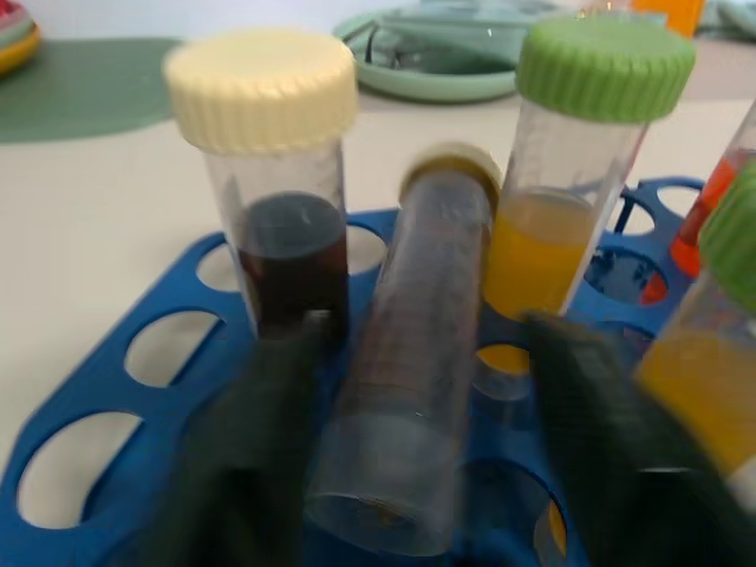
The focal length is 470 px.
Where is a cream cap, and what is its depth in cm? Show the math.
Position in the image: (258, 91)
Endpoints: (172, 101), (354, 82)
Size in the image = sqrt((354 - 172)^2 + (101 - 82)^2) = 183 px
Physical size: about 3.2 cm
Depth = focal length * physical size / size in the image = 470 * 3.2 / 183 = 8.2 cm
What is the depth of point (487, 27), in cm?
33.8
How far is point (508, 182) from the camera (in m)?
0.115
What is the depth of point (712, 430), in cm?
6.9
